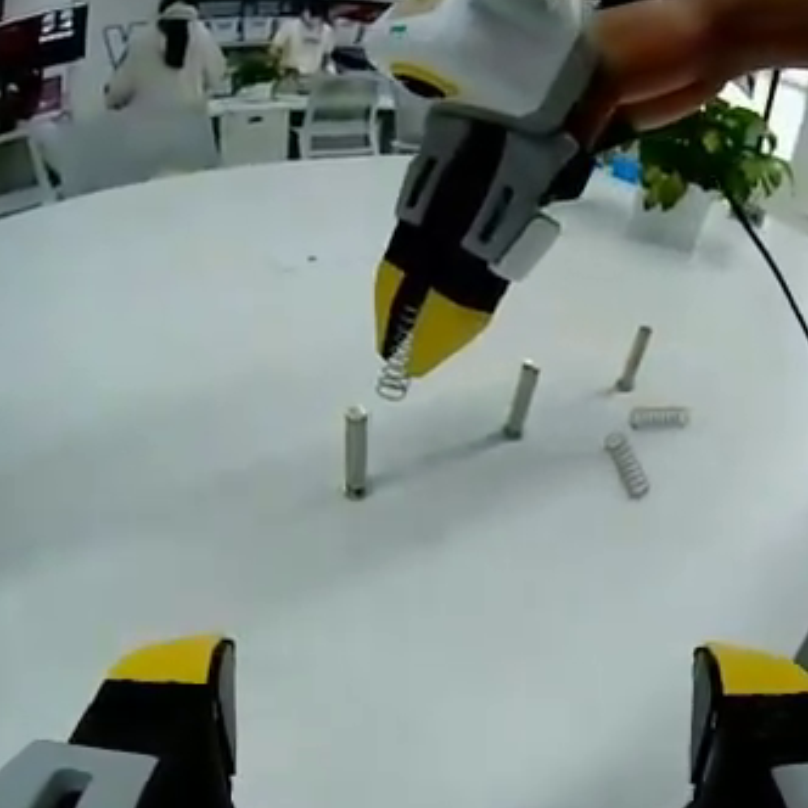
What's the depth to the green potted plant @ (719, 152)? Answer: ~27.8 in.
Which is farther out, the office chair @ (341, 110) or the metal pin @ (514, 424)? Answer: The office chair.
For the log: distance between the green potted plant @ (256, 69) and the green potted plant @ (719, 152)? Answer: ~128.8 in.
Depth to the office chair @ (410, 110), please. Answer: ~78.8 in.
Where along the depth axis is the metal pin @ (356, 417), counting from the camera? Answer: ~10.1 in.
